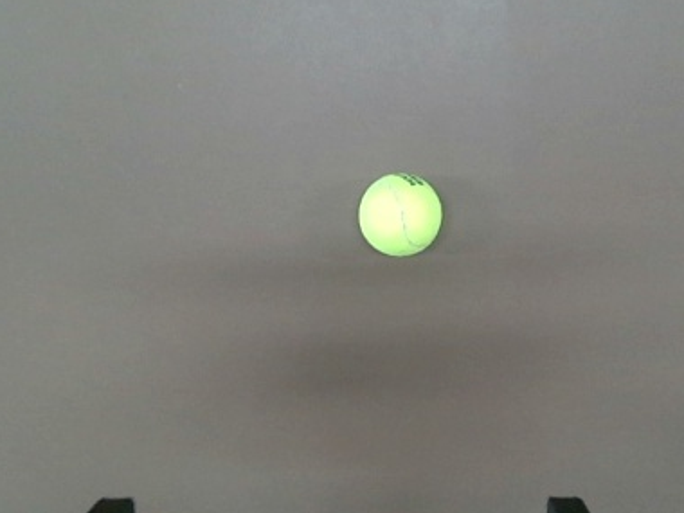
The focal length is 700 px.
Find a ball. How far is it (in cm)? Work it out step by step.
Position in the image: (400, 213)
Endpoints: (357, 215), (443, 215)
Apparent span = 443 - 357 = 86 px
True span ≈ 6.8 cm
Depth = focal length × true span / apparent span = 700 × 6.8 / 86 = 55.3 cm
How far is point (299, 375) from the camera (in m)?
0.622
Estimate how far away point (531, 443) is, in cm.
62.9
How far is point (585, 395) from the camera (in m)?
0.618
